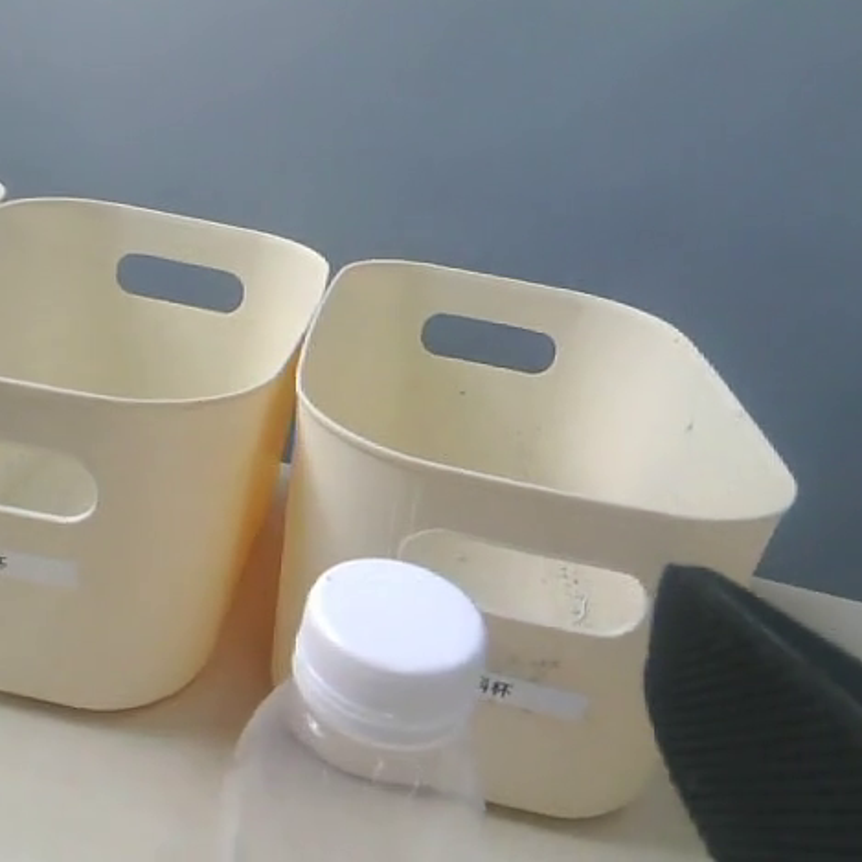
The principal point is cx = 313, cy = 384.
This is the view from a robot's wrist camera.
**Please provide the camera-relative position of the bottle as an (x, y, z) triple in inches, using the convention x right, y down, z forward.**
0.3, 3.0, 7.3

